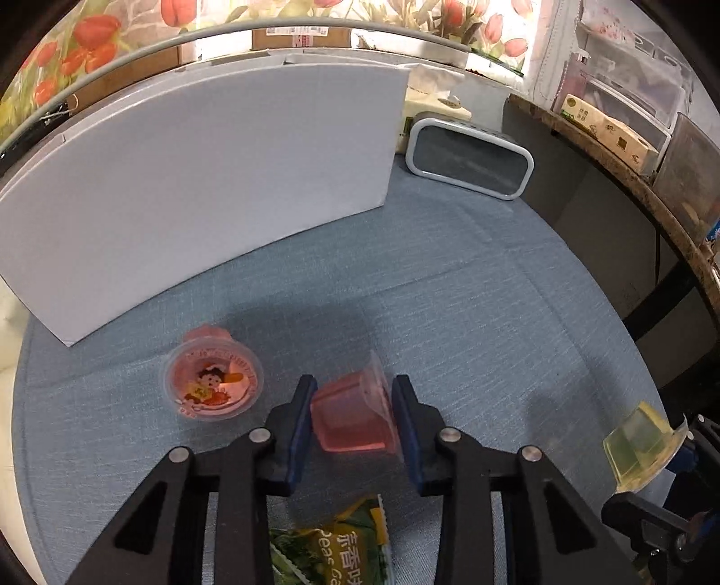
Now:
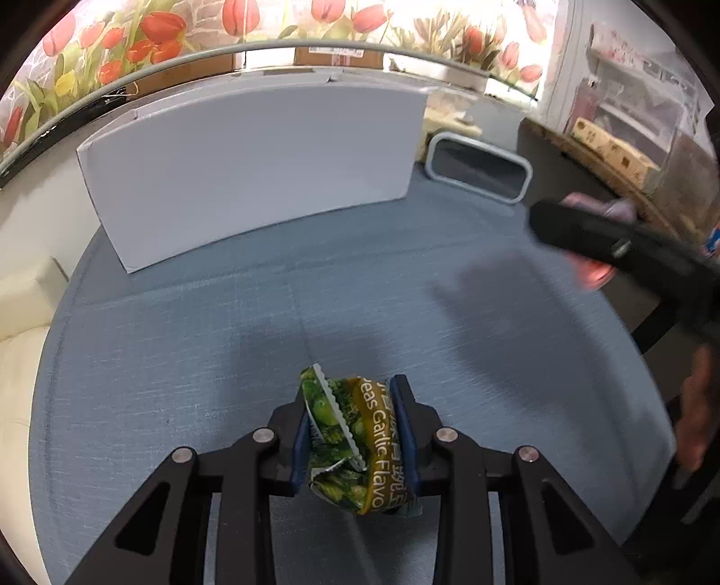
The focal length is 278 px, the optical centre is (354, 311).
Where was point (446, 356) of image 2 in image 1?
hidden
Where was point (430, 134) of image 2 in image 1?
[410, 119]
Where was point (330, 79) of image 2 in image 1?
[285, 61]
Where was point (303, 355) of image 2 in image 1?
hidden
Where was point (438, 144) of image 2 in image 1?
[422, 131]
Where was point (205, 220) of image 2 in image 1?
[135, 276]
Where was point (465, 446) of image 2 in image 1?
on the gripper
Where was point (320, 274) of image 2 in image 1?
[280, 340]
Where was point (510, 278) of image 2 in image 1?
[517, 310]
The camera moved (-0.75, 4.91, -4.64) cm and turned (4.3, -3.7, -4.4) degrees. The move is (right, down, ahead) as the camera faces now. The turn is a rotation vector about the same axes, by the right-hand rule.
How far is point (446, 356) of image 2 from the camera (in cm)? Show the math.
Same point in image 1: hidden, so can't triangulate
Depth by eye ≈ 15.8 cm
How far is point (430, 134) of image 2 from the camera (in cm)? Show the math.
Same point in image 1: (410, 119)
Lens distortion: too large to triangulate
Depth by eye ≈ 30.7 cm
